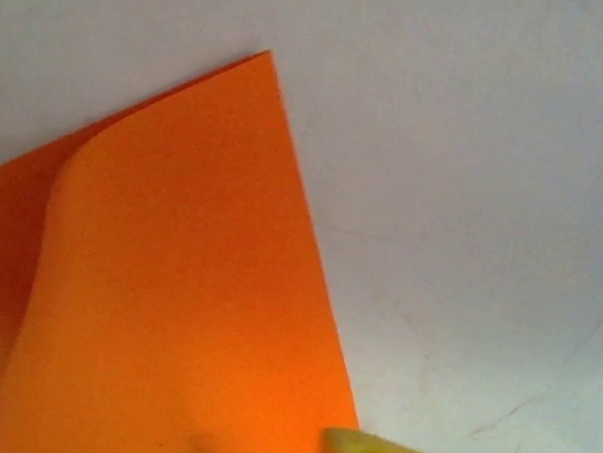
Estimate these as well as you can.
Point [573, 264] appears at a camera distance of 20.7 centimetres.
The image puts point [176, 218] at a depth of 10.3 centimetres.
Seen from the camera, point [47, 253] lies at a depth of 8.9 centimetres.
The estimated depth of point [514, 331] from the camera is 19.3 centimetres.
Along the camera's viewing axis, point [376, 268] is 14.2 centimetres out.
